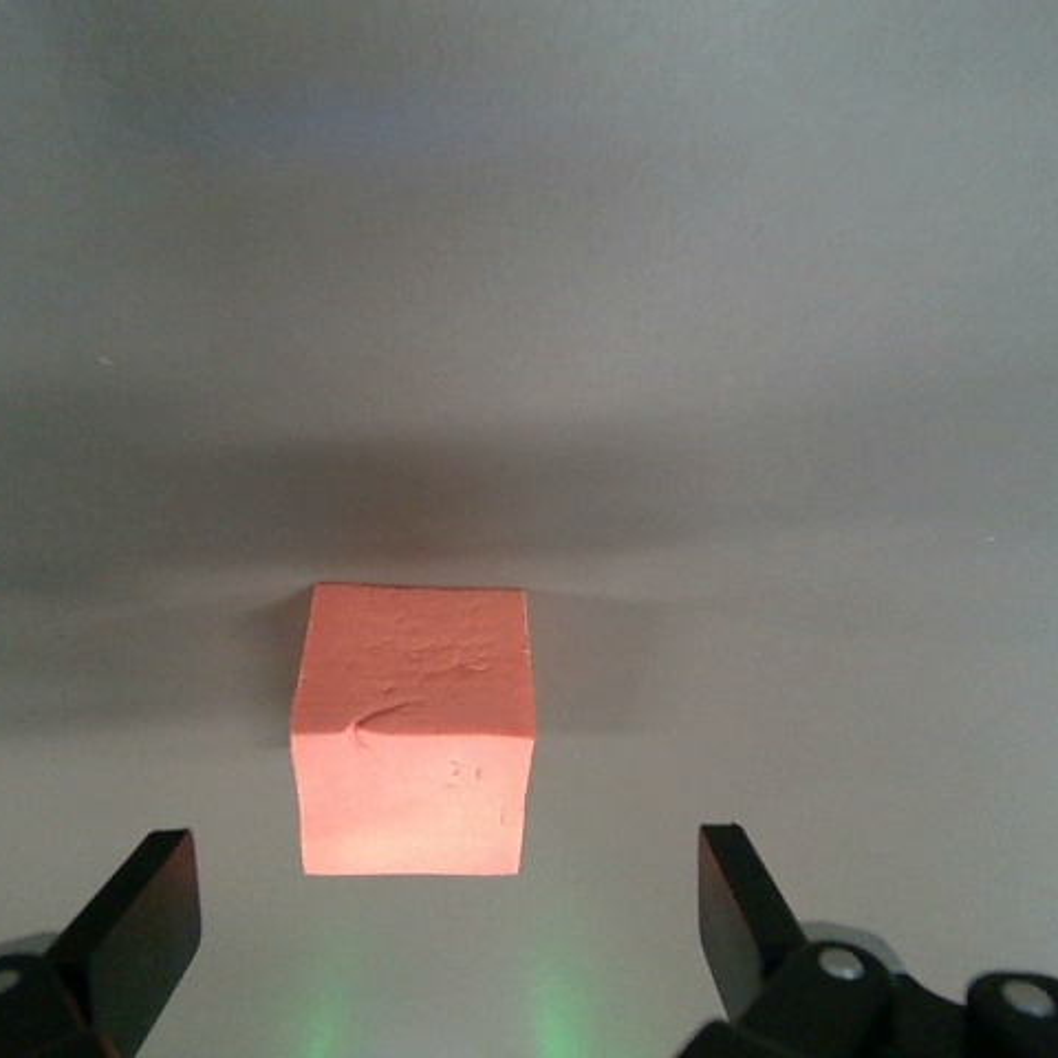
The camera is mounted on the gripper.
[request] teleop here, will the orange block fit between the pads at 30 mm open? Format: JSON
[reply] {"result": false}
